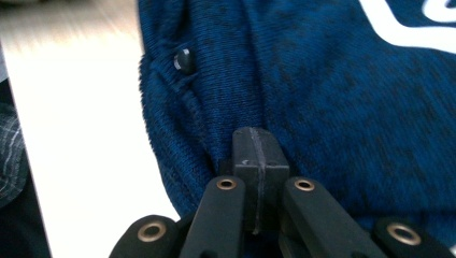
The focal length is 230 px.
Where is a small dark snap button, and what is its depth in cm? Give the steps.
Pixel: (184, 60)
Edge pixels: (174, 65), (194, 59)
Size in pixels = √((194 - 174)² + (65 - 59)²) = 21 px
Physical size ≈ 1.3 cm
Depth = focal length · physical size / size in pixels = 230 · 1.3 / 21 = 14.2 cm
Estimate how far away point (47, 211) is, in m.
0.121
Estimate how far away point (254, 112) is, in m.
0.120
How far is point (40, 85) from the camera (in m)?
0.166
